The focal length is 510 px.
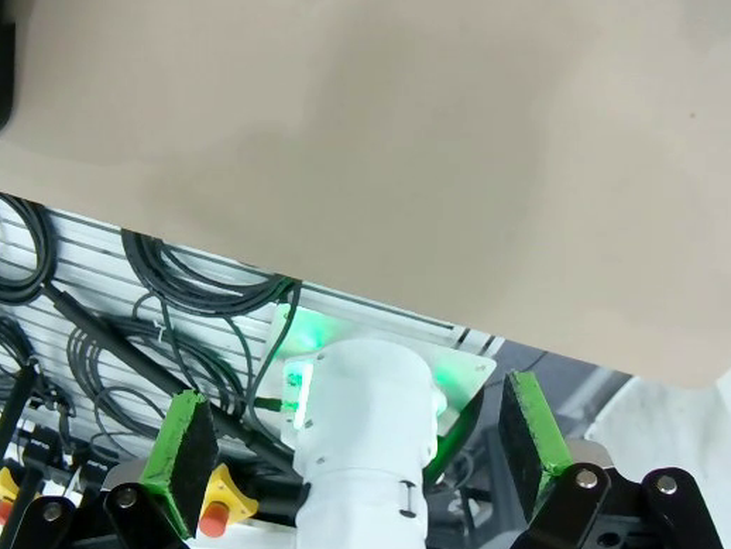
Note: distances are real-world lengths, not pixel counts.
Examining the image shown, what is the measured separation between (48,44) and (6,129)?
75 mm

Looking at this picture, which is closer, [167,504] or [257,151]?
[167,504]

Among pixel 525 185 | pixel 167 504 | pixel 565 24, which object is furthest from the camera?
pixel 525 185

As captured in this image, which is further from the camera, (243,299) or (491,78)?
(243,299)

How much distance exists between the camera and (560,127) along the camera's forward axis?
9.30 inches

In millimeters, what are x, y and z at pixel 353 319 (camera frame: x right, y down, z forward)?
(-11, 43, 488)

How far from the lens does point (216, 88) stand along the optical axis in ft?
0.820

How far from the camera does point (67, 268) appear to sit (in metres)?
0.522

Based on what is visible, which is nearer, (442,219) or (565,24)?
(565,24)

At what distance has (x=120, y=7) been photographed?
0.229 metres

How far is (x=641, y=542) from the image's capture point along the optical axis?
3.48 inches

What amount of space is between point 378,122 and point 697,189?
17.8 cm

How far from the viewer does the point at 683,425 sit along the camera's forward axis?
121.2 centimetres

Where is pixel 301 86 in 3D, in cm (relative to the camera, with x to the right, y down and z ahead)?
(-3.1, -9.4, 24.4)

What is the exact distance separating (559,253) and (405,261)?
8.8cm

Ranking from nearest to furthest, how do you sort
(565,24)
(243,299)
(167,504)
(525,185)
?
(167,504), (565,24), (525,185), (243,299)

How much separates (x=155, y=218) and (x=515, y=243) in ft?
0.707

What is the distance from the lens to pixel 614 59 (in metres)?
0.212

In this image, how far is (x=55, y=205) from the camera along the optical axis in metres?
0.307

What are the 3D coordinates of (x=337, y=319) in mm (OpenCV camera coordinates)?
(-26, 43, 491)

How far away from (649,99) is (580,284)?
0.113 m

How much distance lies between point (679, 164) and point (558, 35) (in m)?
0.095

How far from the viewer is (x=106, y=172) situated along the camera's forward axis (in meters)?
0.287
